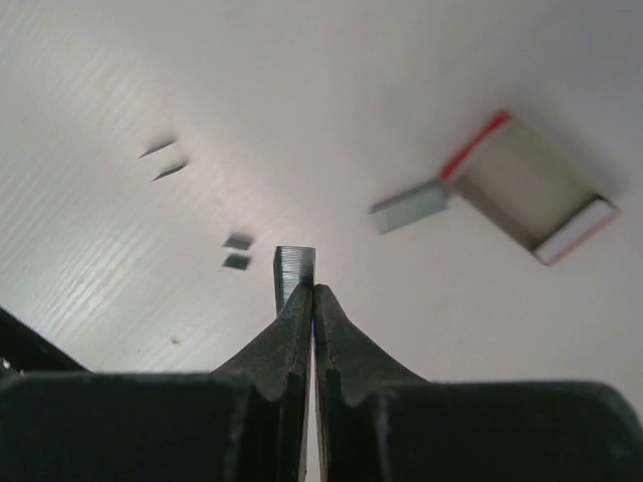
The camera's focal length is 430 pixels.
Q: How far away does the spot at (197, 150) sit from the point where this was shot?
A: 20.2 cm
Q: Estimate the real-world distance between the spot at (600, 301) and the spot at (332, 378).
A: 20.0 cm
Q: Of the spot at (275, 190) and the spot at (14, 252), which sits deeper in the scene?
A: The spot at (14, 252)
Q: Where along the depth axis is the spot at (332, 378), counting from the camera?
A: 7.2 cm
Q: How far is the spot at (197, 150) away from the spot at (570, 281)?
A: 19.2 cm
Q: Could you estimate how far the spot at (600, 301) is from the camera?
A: 21.6 cm
